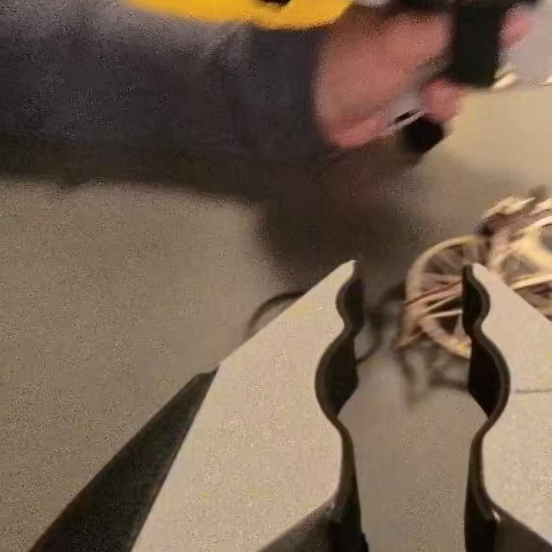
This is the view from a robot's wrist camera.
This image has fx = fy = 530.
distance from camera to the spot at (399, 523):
16.1 centimetres
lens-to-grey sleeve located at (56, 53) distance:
31.7 centimetres
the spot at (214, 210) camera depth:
28.7 centimetres
